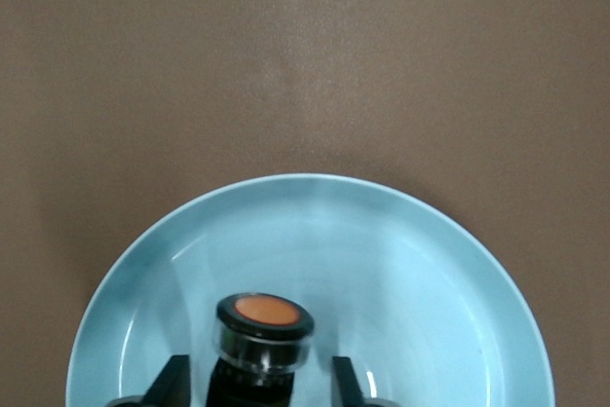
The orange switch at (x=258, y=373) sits 0.03 m from the gripper's fingertips.
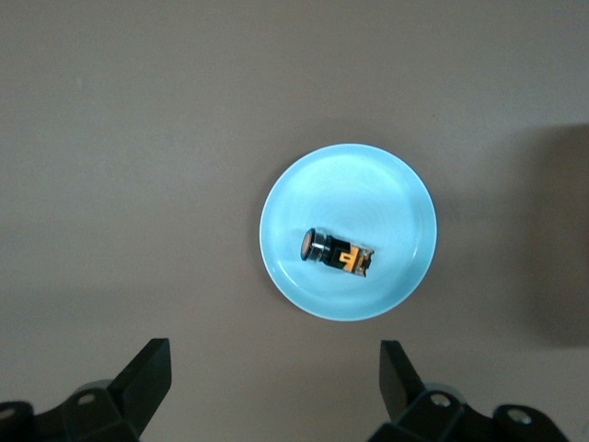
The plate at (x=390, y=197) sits 0.26 m from the gripper's fingertips.
